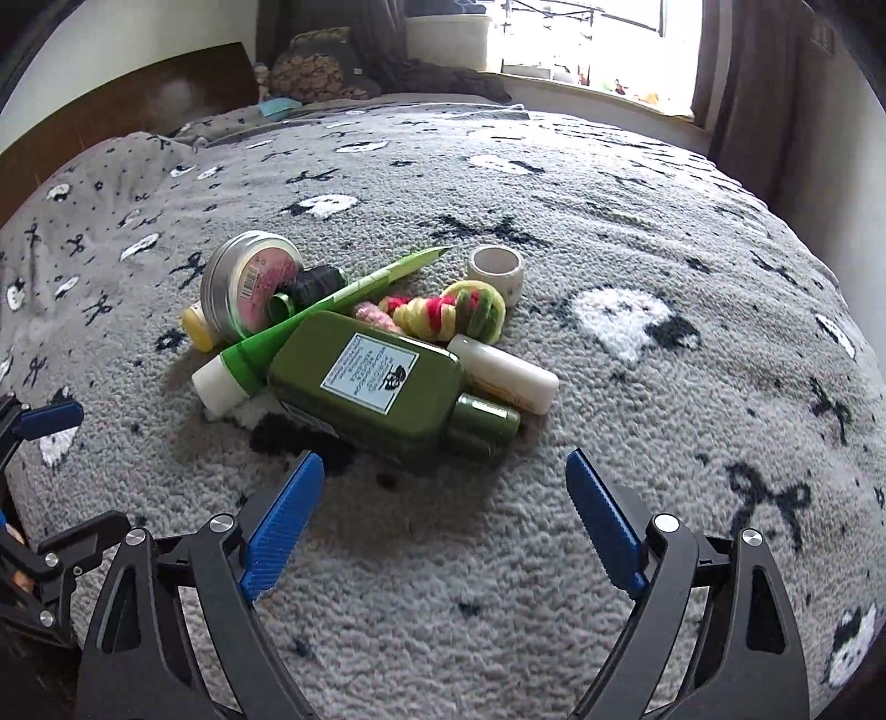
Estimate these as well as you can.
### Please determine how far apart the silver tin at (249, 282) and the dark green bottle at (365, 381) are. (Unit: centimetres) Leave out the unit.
9.2

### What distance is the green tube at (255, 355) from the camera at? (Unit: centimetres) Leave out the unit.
14.7

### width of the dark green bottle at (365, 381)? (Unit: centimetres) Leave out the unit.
4.9

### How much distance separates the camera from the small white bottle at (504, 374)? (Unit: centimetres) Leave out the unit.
14.7

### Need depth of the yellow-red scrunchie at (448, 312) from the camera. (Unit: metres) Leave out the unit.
0.159

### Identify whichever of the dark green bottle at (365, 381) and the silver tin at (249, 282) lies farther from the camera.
silver tin

